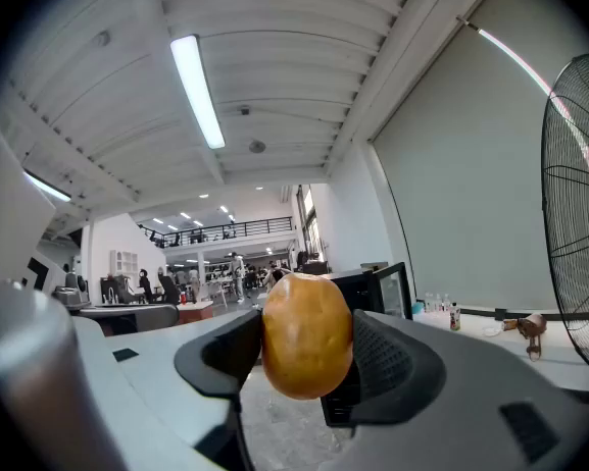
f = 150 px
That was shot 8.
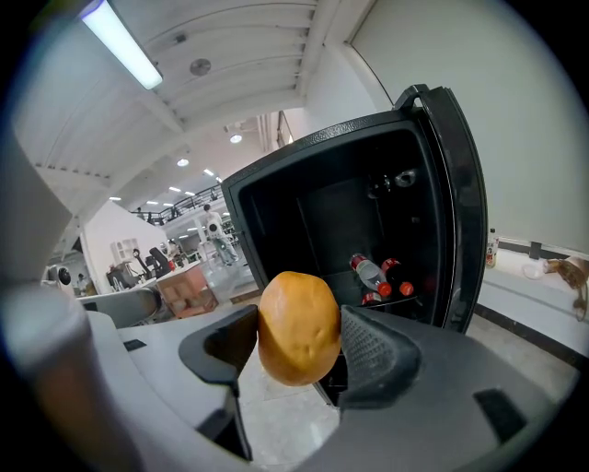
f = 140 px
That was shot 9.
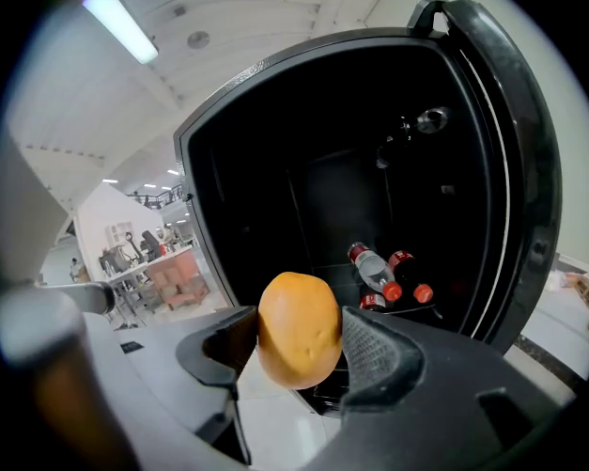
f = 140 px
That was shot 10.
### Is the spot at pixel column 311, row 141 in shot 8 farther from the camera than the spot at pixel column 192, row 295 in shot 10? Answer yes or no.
Yes.

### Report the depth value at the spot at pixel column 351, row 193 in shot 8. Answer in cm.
231 centimetres.

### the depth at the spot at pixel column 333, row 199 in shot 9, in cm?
50 centimetres.

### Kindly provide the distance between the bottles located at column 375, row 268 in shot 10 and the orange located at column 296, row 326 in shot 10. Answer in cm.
27 centimetres.

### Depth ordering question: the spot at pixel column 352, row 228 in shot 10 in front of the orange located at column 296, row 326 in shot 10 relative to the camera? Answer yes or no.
No.

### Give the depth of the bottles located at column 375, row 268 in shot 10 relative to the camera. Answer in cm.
29 centimetres.

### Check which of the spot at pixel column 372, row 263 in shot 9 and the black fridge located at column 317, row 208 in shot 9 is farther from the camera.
The black fridge located at column 317, row 208 in shot 9.

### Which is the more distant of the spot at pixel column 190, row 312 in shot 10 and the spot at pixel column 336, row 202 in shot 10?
The spot at pixel column 190, row 312 in shot 10.

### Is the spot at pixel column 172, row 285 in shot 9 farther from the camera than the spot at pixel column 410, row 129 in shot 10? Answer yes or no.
Yes.

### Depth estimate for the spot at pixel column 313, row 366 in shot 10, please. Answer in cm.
8 centimetres.

